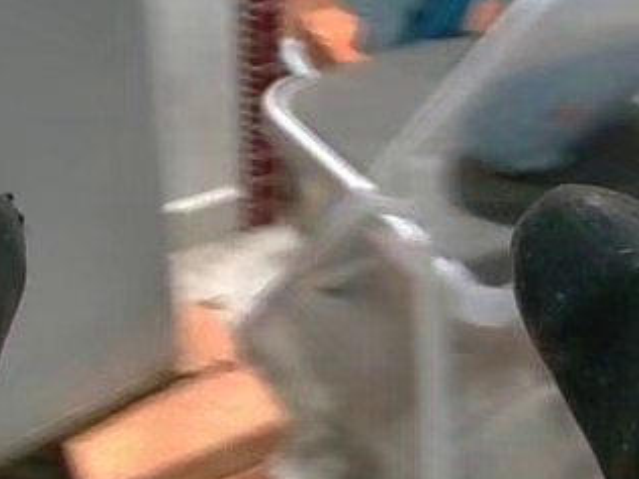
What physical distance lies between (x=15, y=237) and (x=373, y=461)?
3.254ft

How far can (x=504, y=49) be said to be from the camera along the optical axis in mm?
567

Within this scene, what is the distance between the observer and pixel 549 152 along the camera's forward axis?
2.703 feet

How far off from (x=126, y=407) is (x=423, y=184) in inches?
15.64

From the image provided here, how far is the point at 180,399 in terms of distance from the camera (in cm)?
86.2

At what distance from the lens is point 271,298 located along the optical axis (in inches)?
44.37

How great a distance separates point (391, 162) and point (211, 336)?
1.104 feet

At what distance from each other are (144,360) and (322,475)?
1.031 feet

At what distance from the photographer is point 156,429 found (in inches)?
32.85

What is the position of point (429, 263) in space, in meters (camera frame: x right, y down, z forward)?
(0.092, 0.021, 0.728)

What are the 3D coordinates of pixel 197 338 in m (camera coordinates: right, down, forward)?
(-0.139, 0.111, 0.919)

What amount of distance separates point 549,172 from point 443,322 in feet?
0.662

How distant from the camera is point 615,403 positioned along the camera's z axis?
87 mm

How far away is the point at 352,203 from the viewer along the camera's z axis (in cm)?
78.5

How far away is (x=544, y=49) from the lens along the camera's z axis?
1.895 feet

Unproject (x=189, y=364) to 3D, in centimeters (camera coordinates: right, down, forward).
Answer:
(-14.4, 13.6, 89.2)

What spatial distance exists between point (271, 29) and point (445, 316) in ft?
1.911

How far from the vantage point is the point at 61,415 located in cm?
79.5
